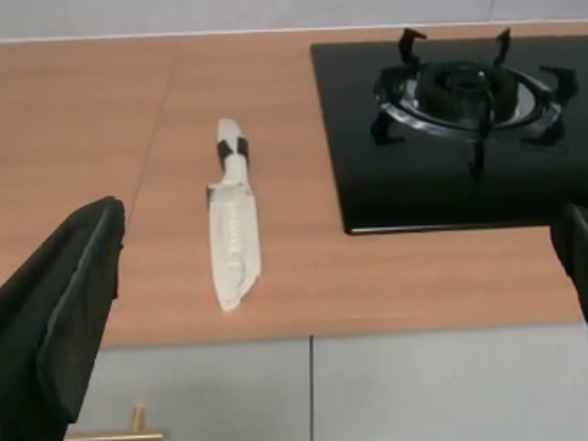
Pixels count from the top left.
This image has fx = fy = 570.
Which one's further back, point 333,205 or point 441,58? Point 441,58.
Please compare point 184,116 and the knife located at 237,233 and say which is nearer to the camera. The knife located at 237,233.
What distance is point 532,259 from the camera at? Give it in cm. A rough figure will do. 45 cm.
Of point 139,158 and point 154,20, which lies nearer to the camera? Point 139,158.
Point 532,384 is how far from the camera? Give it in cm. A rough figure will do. 52 cm.
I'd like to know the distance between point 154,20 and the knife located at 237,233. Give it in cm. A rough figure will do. 53 cm.
